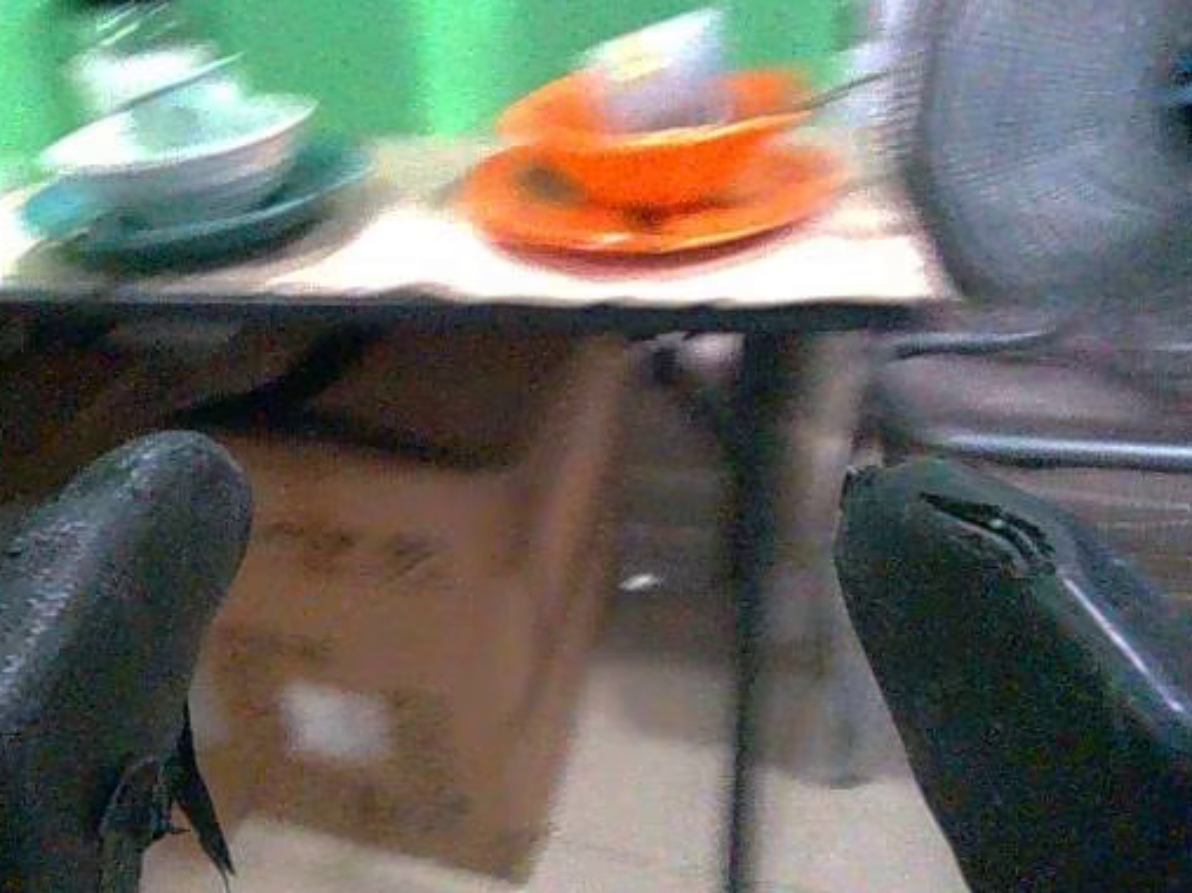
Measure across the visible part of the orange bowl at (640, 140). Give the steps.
True span ≈ 13.5 cm
Edge pixels: (523, 142), (770, 139)
Span in pixels = √((770 - 523)² + (142 - 139)²) = 247 px
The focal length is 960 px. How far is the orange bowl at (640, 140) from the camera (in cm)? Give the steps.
Distance from the camera = focal length × true span / span in pixels = 960 × 13.5 / 247 = 52.5 cm
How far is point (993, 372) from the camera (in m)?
0.891
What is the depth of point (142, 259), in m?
0.553
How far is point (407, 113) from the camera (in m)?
0.792
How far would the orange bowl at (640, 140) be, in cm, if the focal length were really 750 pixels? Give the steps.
Distance from the camera = focal length × true span / span in pixels = 750 × 13.5 / 247 = 41.0 cm
